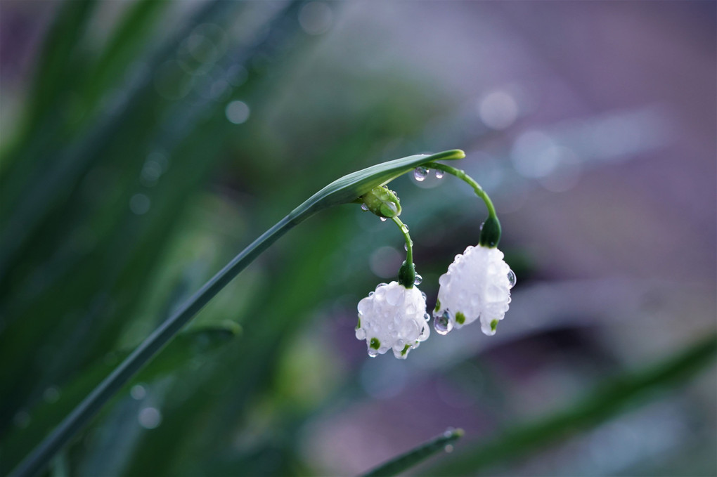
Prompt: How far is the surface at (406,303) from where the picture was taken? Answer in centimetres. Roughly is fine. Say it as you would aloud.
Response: Nineteen centimetres

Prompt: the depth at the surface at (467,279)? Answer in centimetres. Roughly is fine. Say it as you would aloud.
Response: Eighteen centimetres

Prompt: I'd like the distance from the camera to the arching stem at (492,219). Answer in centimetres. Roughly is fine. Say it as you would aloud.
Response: Eighteen centimetres

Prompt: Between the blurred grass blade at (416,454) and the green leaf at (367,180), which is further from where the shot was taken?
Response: The blurred grass blade

